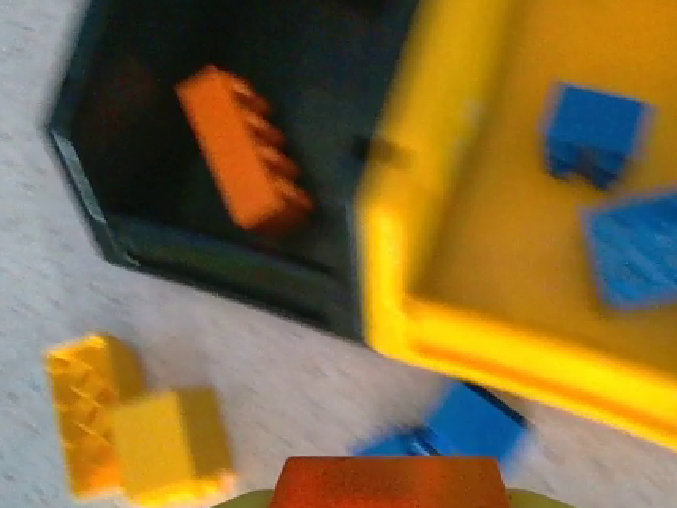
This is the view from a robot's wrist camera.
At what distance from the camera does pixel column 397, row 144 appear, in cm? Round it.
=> 17cm
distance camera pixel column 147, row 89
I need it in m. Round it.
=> 0.25m
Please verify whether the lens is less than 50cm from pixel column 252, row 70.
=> Yes
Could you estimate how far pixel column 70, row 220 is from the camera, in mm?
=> 309mm
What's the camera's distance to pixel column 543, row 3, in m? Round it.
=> 0.25m
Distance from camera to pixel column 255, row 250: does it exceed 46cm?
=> No
